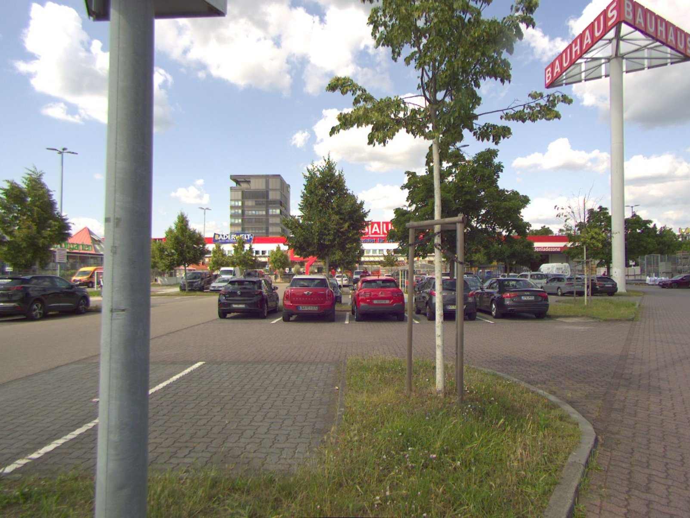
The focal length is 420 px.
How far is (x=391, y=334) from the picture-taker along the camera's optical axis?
1082 cm

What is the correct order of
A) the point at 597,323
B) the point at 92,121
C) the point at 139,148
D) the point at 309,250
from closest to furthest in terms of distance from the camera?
the point at 92,121 → the point at 139,148 → the point at 597,323 → the point at 309,250

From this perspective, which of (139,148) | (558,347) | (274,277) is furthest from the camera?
(274,277)

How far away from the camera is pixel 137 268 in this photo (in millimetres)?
2074

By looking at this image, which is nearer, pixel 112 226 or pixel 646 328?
pixel 112 226

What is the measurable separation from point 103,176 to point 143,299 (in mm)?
596

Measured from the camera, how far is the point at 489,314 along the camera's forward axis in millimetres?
15960

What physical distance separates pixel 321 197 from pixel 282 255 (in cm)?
5363

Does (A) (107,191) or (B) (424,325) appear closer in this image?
(A) (107,191)

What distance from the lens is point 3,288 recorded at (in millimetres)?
14441

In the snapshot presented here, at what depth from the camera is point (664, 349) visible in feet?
27.7

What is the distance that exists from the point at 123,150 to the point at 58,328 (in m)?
11.8

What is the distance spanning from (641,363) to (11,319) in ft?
60.3

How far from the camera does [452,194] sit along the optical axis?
17.9 m

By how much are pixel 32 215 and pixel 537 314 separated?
2119 cm

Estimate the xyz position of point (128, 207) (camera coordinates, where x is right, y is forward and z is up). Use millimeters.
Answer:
(-1041, 2050, 235)

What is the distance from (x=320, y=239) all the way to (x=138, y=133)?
17.0 meters

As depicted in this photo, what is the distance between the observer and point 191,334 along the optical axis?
1070 centimetres

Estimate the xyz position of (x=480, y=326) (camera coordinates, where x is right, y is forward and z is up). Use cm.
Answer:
(389, 1211, -187)

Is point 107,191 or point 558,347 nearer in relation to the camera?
point 107,191

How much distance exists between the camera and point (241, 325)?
12.7 meters

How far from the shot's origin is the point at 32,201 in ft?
61.2

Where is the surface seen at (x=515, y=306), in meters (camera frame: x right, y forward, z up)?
(5.81, 14.36, -1.55)
